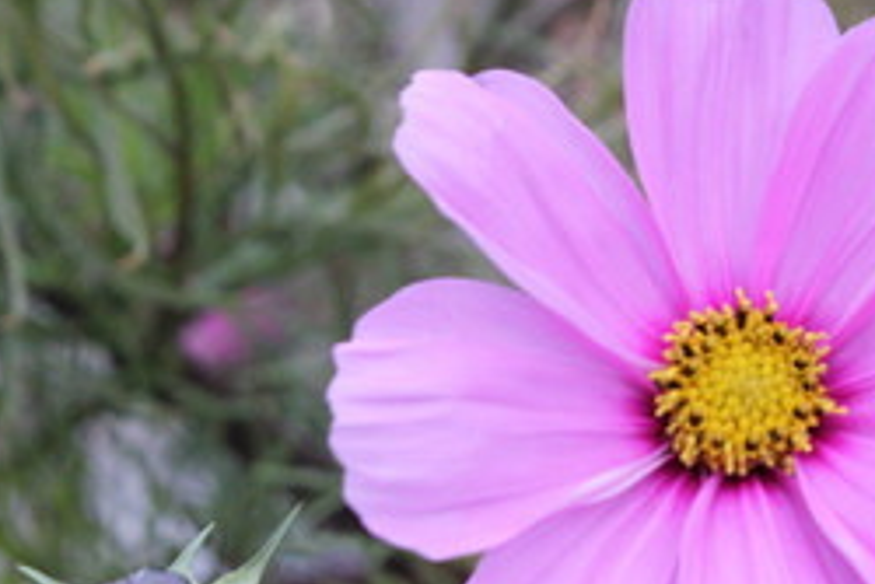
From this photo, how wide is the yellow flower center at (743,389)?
1.6 centimeters

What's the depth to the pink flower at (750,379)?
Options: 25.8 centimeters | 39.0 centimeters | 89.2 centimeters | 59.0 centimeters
25.8 centimeters

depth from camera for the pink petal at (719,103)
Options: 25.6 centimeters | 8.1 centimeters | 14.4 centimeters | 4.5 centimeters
25.6 centimeters

